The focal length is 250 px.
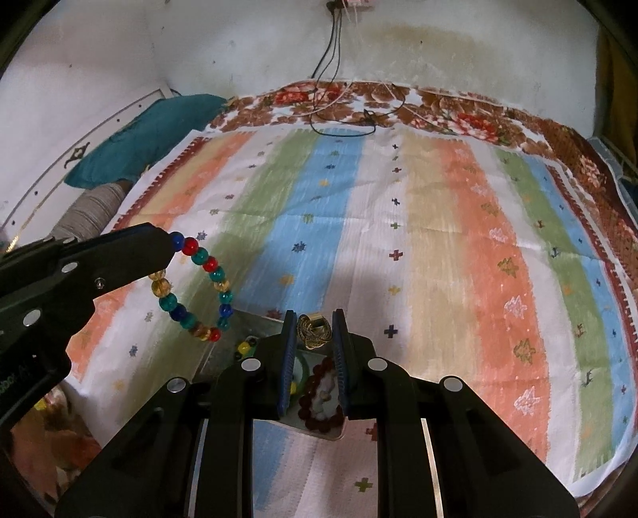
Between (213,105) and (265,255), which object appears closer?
(265,255)

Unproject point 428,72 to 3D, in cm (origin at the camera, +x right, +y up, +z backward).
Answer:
(40.9, 69.6, -64.1)

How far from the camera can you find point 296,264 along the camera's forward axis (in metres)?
0.341

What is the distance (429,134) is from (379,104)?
0.759ft

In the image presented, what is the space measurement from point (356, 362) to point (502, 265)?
34.3 centimetres

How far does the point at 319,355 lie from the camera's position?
0.255m

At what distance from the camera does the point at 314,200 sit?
1.394 ft

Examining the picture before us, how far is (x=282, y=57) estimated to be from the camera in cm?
72.3

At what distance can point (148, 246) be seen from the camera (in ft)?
0.266

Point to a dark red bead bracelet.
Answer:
(319, 403)

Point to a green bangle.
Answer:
(301, 369)

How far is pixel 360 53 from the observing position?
0.657 m

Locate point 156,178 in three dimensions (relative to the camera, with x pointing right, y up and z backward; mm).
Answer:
(-498, 252, -602)

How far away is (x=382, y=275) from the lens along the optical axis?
0.312 m

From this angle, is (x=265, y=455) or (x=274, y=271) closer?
(x=265, y=455)

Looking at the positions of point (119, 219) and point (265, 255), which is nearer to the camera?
point (265, 255)

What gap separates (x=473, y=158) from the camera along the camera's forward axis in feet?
1.615

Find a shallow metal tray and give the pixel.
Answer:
(255, 319)

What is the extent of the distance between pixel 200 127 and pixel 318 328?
95.8 cm

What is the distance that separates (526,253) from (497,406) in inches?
10.28
